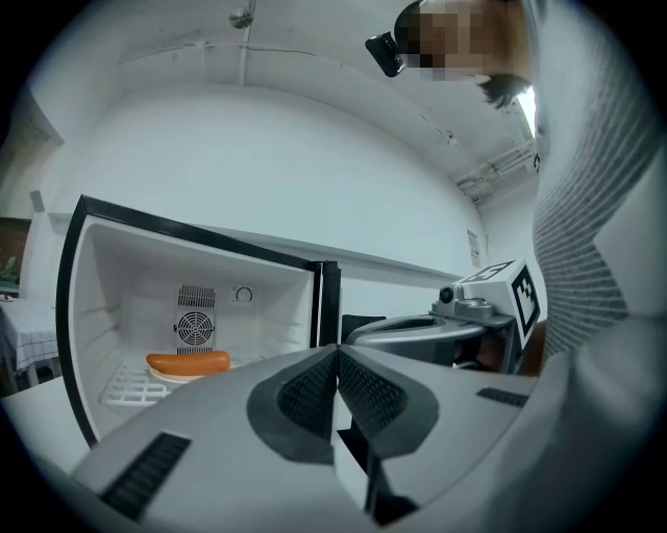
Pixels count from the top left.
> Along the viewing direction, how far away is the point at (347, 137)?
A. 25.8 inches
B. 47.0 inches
B.
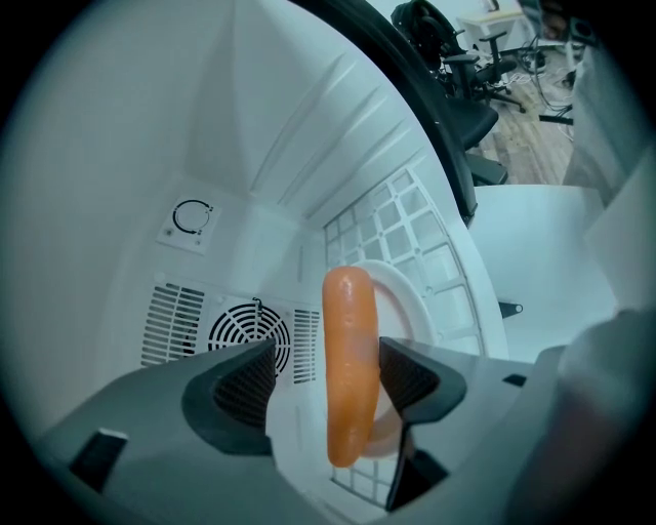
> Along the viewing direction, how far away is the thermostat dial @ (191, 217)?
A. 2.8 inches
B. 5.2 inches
B.
